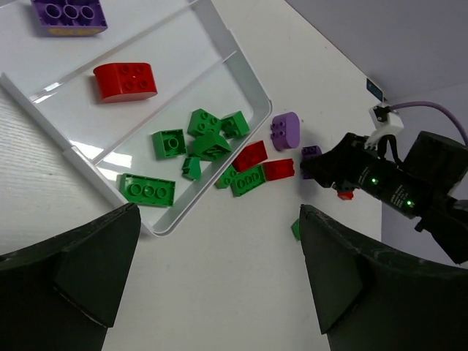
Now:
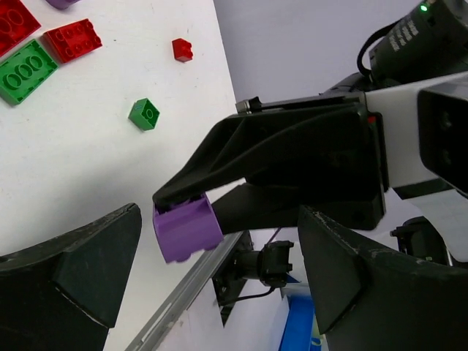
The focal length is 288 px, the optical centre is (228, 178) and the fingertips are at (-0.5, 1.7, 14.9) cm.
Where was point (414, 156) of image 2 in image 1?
out of view
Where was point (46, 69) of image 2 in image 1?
[258, 181]
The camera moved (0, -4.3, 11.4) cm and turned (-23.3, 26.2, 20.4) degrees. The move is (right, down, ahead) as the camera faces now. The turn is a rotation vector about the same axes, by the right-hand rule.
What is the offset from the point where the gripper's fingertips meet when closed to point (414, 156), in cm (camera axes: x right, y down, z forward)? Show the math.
Same point in image 1: out of view, so can't triangulate
Depth by eye ≈ 15.3 cm
Right of the camera = (x - centre x) × depth / focal length = (414 - 228) × 15.3 / 288 = 9.9 cm
Down from the camera = (y - centre y) × depth / focal length = (156 - 178) × 15.3 / 288 = -1.2 cm
From the fingertips = (right, down, depth) - fingertips = (9.9, -1.2, 15.3) - (-0.5, 1.7, 14.9) = (10.4, -2.9, 0.4) cm
Would the fingertips close on that exact spot? no
